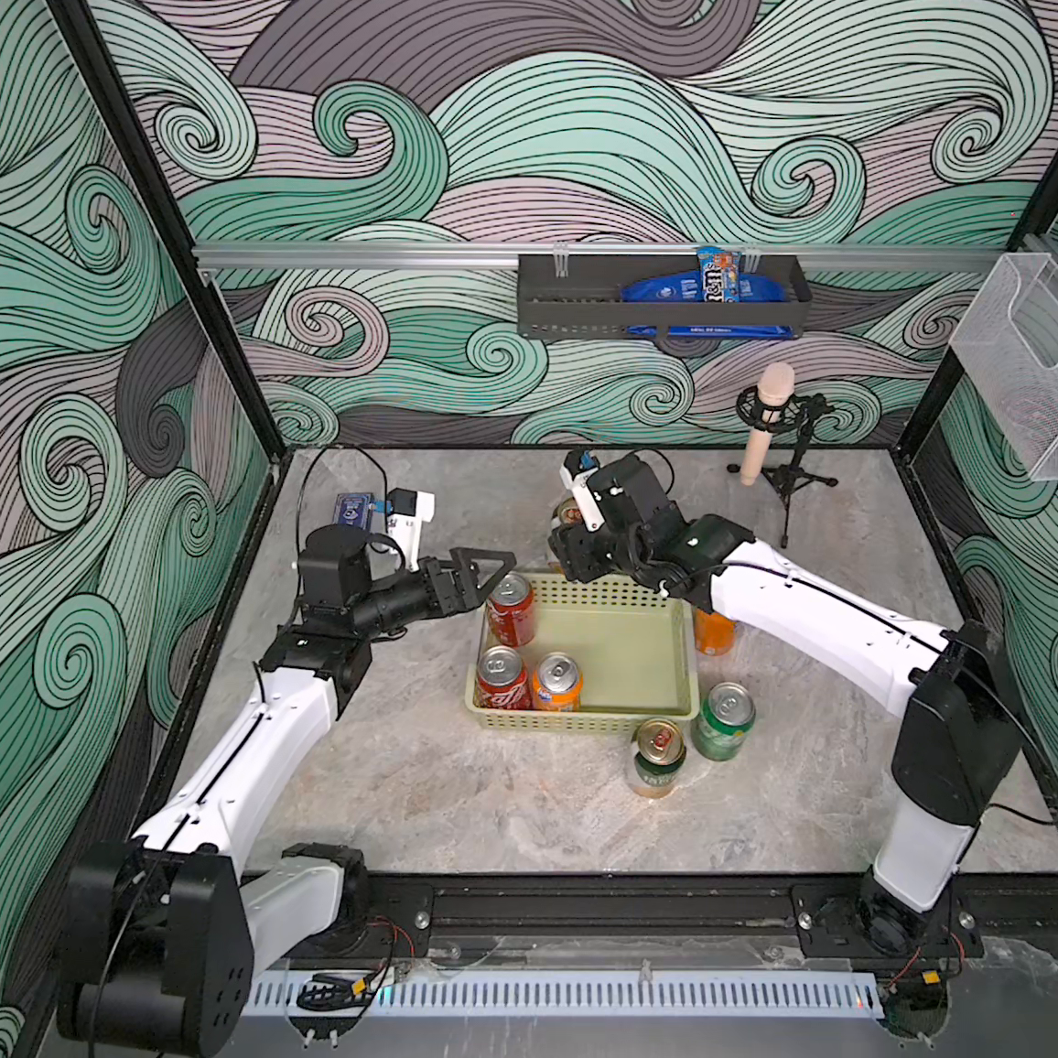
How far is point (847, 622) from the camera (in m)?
0.513
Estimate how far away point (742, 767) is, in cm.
86.6
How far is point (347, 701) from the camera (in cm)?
62.0
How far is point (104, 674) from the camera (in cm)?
81.7
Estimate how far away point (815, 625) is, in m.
0.522
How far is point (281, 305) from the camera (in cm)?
105.5
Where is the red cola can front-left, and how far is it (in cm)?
(502, 670), 83.0 cm
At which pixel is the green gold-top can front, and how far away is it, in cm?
(660, 745), 77.0 cm
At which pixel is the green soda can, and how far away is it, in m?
(724, 728), 0.785 m
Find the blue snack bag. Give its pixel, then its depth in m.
(758, 287), 0.939 m
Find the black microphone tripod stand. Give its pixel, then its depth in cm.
(790, 424), 94.9 cm
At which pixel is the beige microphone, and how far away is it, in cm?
(778, 381), 91.7 cm
